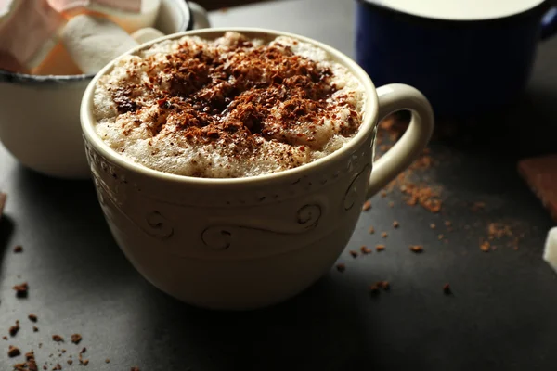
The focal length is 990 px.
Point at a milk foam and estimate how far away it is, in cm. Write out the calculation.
Position in the image: (218, 151)
Opposite edges: (94, 112), (359, 121)
Apparent size = √((359 − 94)² + (121 − 112)²) = 265 px
Physical size ≈ 9.6 cm
Distance from the camera = focal length × physical size ÷ apparent size = 990 × 9.6 ÷ 265 = 35.9 cm
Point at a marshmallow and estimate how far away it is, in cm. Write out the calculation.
Position in the image: (95, 42)
Opposite edges: (62, 38), (136, 45)
Apparent size = √((136 − 62)² + (45 − 38)²) = 74 px
Physical size ≈ 3.3 cm
Distance from the camera = focal length × physical size ÷ apparent size = 990 × 3.3 ÷ 74 = 44.1 cm
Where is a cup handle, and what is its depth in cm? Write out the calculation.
Position in the image: (409, 137)
Opposite edges: (370, 197), (413, 88)
Apparent size = √((413 − 370)² + (197 − 88)²) = 117 px
Physical size ≈ 4.8 cm
Distance from the camera = focal length × physical size ÷ apparent size = 990 × 4.8 ÷ 117 = 40.6 cm
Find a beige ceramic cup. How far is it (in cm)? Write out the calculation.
Position in the image: (251, 211)
Opposite edges: (117, 242), (423, 147)
Apparent size = √((423 − 117)² + (242 − 147)²) = 320 px
Physical size ≈ 11.5 cm
Distance from the camera = focal length × physical size ÷ apparent size = 990 × 11.5 ÷ 320 = 35.6 cm
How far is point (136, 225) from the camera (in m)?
0.35
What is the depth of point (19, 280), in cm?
41.7
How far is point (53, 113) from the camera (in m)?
0.43
